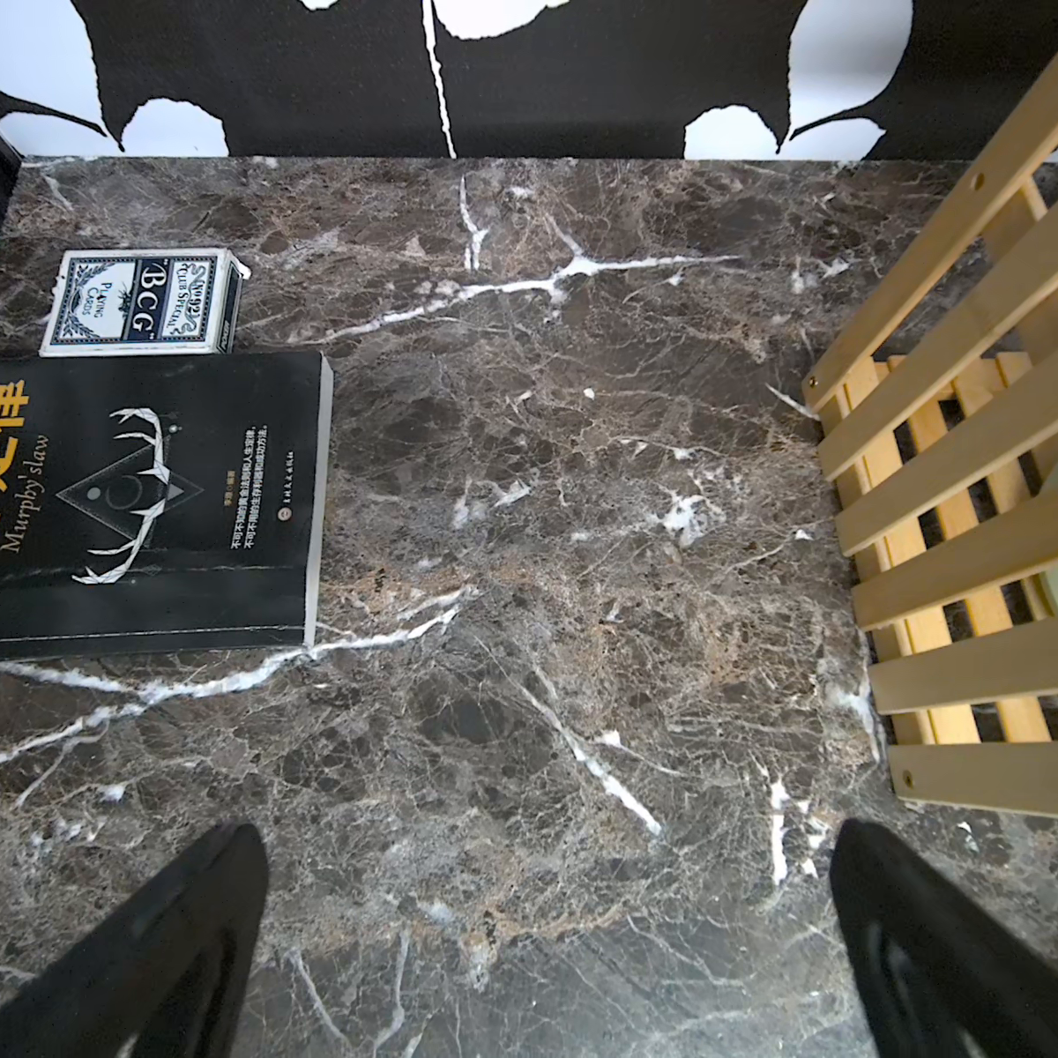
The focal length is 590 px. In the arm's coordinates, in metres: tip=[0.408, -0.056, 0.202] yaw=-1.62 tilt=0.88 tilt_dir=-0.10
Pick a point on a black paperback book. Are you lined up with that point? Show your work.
Black paperback book: pixel (98, 512)
Where the gripper would land, going straight down: (523, 809)
Error right in the image ≈ -0.206 m
Error up in the image ≈ 0.123 m
Image right, in the arm's axes = (cos(yaw), sin(yaw)) = (cos(-1.62), sin(-1.62)) = (-0.049, -0.999)
Image up, in the arm's axes = (-sin(yaw), cos(yaw)) = (0.999, -0.049)
Move = error right × image right + error up × image up = -0.206 × (-0.049, -0.999) + 0.123 × (0.999, -0.049) = (0.133, 0.200) m
Target = tip + move = (0.408, -0.056) + (0.133, 0.200) = (0.541, 0.144) m
Distance to move = √(0.133² + 0.200²) = 0.240 m
Lined up (within 0.02 m)? 0.240 ≥ 0.02, so no
